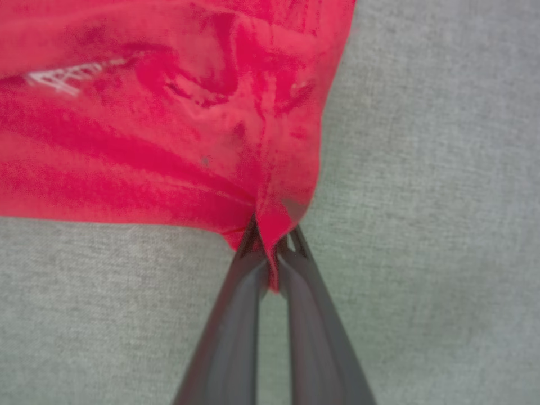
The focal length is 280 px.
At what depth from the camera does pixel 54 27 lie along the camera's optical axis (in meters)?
0.09

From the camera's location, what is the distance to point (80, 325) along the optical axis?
106 mm

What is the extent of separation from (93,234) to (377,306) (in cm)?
11.6

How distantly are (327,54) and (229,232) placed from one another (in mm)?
73

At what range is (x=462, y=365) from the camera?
0.13 m

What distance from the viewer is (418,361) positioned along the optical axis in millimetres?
123

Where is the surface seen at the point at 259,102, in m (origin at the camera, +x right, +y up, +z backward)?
(-0.004, 0.035, -0.096)

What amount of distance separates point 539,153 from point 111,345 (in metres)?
0.20

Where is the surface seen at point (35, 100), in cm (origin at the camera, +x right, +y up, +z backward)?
(-8.1, 3.5, -9.1)

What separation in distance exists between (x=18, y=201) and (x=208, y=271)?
0.07m

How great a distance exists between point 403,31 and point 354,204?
6.8 cm

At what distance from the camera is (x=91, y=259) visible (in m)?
0.10

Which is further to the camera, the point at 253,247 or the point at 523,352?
the point at 523,352

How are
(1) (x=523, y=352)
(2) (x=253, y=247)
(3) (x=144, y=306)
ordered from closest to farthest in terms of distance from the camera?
(2) (x=253, y=247)
(3) (x=144, y=306)
(1) (x=523, y=352)

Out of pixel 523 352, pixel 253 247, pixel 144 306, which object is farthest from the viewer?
pixel 523 352

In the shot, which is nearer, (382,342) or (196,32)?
(196,32)

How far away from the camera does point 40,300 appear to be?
0.337 ft

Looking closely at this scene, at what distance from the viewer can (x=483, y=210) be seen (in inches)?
4.49

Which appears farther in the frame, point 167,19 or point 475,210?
point 475,210

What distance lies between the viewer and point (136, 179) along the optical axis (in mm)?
96

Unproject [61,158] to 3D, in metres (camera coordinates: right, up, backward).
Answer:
(-0.072, 0.015, -0.093)

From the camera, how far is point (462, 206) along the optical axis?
11.3 centimetres

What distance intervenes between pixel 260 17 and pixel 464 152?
94mm
